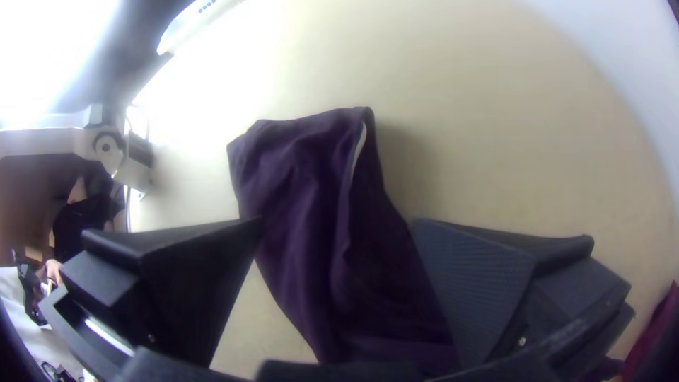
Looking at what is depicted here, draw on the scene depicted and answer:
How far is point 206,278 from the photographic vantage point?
0.199 feet

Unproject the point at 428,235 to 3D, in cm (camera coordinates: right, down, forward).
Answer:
(3.6, 3.0, 9.1)

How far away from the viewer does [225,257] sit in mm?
72

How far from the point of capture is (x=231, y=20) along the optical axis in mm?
413

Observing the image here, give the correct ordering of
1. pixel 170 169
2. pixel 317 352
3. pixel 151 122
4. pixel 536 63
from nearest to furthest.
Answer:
pixel 317 352 < pixel 536 63 < pixel 170 169 < pixel 151 122

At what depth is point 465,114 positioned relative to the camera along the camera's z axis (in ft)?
0.721

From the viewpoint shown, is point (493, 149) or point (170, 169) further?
point (170, 169)

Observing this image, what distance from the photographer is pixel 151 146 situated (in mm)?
326

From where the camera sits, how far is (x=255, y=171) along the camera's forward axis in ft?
0.652

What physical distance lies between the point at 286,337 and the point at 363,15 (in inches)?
16.12

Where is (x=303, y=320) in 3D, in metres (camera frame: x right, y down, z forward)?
(-0.027, 0.115, 0.149)

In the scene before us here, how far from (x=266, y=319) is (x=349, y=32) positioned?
359 millimetres

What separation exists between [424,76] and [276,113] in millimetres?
174

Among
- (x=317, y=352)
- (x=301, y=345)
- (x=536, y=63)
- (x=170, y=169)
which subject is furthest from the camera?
(x=170, y=169)

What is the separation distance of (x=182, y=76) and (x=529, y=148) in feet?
1.825

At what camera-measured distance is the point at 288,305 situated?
0.160 meters

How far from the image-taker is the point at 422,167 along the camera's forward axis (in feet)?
0.698

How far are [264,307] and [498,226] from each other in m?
0.230

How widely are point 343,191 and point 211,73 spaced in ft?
1.087

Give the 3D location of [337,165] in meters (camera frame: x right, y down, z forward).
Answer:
(-0.002, 0.002, 0.180)

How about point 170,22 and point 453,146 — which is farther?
point 170,22

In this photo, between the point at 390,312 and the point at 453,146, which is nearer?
the point at 390,312

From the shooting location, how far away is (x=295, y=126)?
0.677ft
